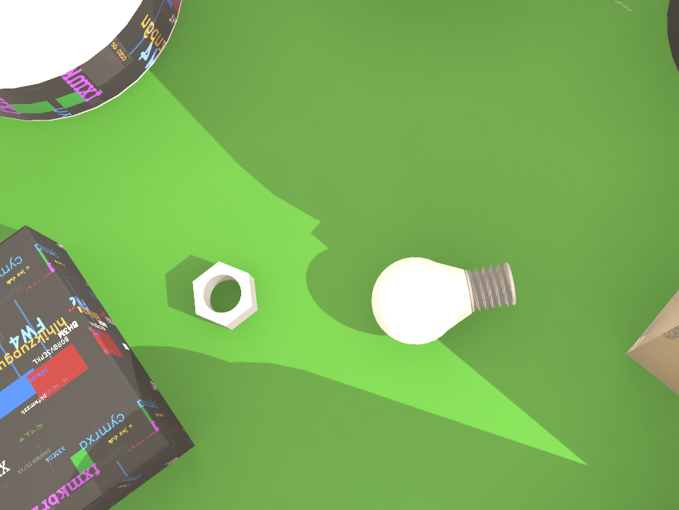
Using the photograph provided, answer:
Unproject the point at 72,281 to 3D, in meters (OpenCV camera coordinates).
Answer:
(-0.074, 0.007, 0.263)

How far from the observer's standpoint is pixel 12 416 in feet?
0.806

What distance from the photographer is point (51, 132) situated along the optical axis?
29.0 cm

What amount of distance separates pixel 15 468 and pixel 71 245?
7.0 centimetres

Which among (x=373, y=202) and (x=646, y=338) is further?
(x=373, y=202)

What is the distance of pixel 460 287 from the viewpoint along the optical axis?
0.249 metres

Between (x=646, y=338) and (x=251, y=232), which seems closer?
(x=646, y=338)

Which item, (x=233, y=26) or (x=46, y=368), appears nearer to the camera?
(x=46, y=368)

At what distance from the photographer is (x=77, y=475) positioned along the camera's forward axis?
0.790 feet

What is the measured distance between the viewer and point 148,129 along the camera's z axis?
287 millimetres

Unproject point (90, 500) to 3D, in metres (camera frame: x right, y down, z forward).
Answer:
(-0.063, 0.062, 0.239)

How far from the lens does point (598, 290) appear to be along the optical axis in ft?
0.865

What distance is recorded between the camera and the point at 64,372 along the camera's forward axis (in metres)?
0.247

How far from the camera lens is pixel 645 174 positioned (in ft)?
0.882

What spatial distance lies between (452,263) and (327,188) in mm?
43

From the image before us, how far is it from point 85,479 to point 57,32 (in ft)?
0.391

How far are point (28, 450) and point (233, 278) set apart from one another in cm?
7.1

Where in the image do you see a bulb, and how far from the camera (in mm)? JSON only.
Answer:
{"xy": [435, 297], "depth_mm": 246}
